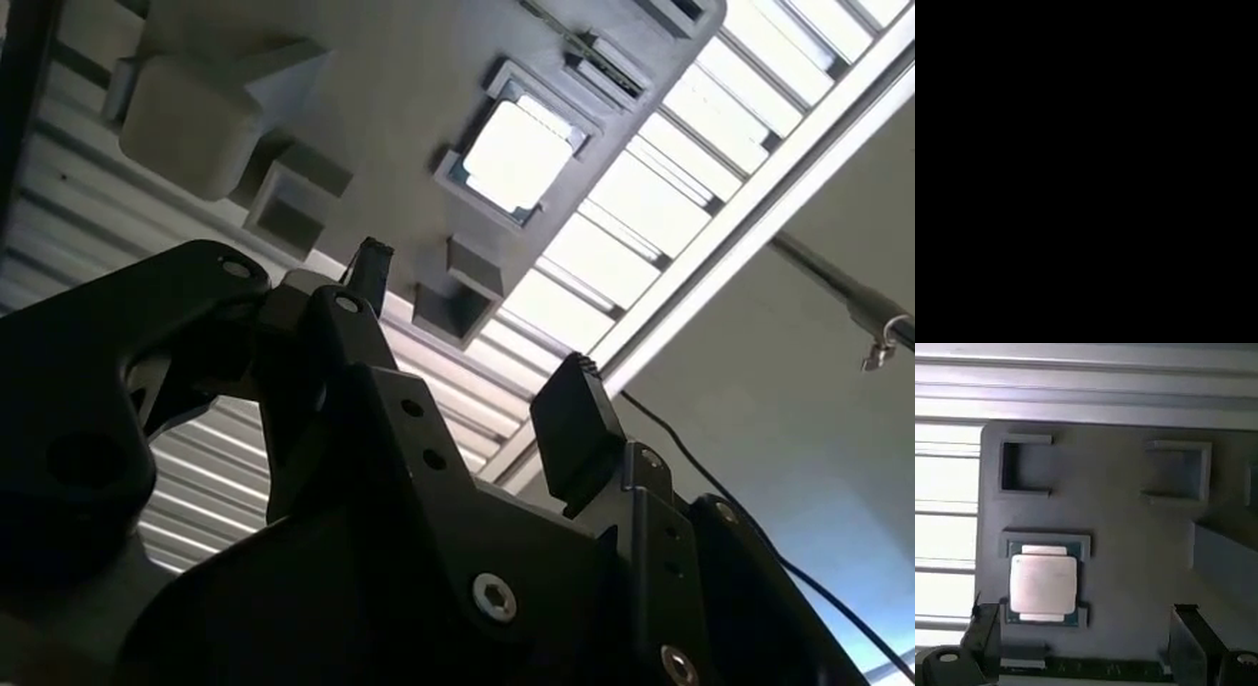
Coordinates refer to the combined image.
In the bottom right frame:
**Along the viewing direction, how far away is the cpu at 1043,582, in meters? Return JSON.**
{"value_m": 0.309}

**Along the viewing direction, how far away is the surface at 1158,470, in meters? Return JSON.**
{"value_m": 0.321}

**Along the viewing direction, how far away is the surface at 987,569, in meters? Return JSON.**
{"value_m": 0.320}

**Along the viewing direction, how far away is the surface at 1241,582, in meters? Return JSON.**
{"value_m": 0.236}

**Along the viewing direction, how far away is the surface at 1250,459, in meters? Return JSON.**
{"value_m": 0.325}

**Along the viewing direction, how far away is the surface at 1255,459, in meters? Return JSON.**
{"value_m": 0.326}

